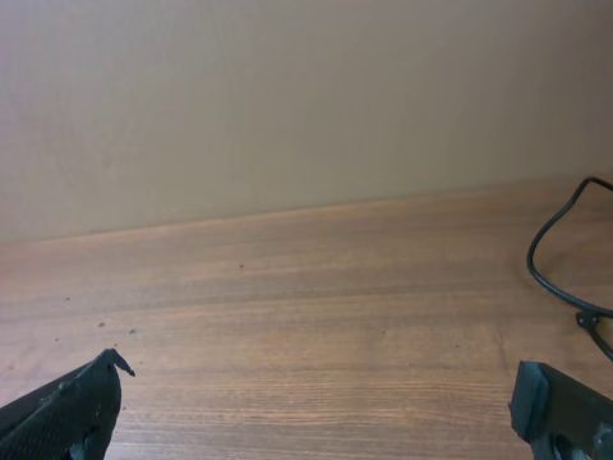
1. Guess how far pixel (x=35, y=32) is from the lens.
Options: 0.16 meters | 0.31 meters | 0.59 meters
0.59 meters
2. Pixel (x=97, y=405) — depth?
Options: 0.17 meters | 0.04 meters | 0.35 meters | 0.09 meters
0.09 meters
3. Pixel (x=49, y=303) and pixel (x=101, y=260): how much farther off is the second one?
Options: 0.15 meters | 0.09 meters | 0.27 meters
0.09 meters
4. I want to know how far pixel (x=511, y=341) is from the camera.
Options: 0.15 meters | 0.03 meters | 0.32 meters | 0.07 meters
0.32 meters
